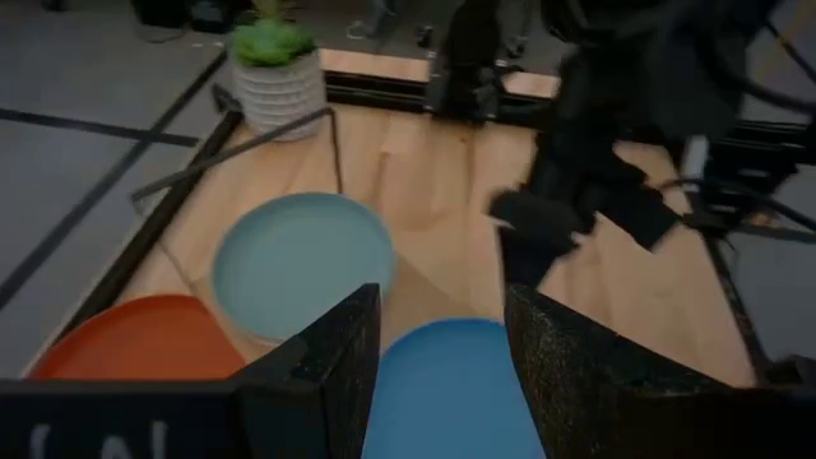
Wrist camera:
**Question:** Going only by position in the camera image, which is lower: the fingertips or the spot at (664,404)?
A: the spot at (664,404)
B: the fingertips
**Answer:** A: the spot at (664,404)

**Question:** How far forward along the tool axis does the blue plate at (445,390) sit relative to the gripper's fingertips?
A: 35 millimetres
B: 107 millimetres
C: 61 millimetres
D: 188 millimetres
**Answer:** D: 188 millimetres

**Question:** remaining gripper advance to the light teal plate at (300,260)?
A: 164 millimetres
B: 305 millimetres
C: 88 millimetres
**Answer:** B: 305 millimetres

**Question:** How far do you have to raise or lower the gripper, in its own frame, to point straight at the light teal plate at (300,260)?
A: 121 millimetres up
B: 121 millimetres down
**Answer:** B: 121 millimetres down

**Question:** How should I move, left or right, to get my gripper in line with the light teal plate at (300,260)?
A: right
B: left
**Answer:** B: left

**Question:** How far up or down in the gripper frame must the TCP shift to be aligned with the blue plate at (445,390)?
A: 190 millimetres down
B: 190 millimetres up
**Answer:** A: 190 millimetres down

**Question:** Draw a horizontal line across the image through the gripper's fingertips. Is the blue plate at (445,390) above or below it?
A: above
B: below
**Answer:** B: below

